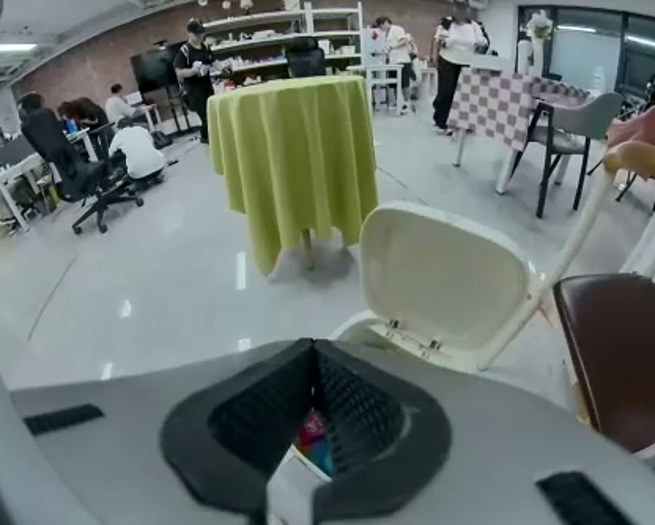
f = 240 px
Which lies at the greater depth: the trash bin lid or pixel (432, 199)?
Answer: pixel (432, 199)
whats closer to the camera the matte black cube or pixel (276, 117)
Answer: Can't see any matte black cube
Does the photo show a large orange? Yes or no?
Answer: No
